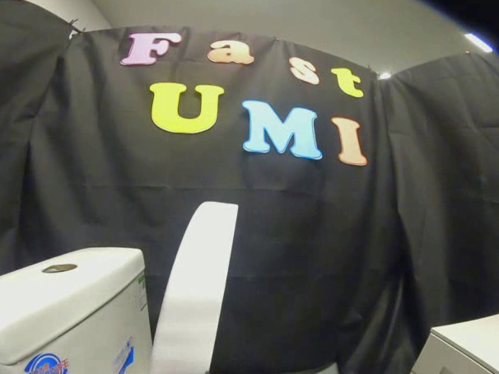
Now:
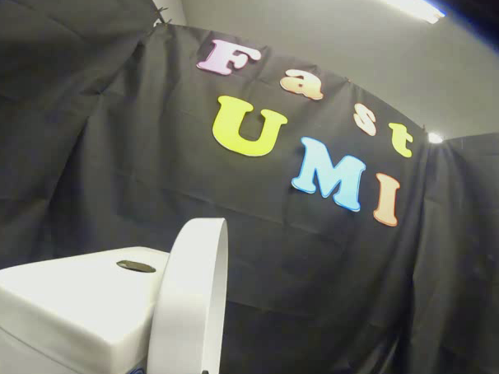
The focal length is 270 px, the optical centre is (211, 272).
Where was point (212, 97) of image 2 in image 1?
[143, 88]
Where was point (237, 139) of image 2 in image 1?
[179, 120]
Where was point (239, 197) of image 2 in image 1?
[195, 174]
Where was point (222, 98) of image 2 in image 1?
[154, 86]
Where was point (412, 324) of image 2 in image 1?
[412, 263]
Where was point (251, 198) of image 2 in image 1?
[207, 172]
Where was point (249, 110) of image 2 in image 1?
[184, 90]
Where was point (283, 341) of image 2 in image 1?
[283, 305]
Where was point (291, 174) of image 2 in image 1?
[241, 139]
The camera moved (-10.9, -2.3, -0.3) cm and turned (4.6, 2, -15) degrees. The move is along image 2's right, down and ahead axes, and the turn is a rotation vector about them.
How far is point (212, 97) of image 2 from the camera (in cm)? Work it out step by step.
In image 1: (143, 88)
Lens distortion: too large to triangulate
Depth ~ 99.4 cm
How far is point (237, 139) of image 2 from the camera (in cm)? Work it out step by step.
In image 1: (179, 120)
Lens distortion: too large to triangulate
Depth ~ 102.5 cm
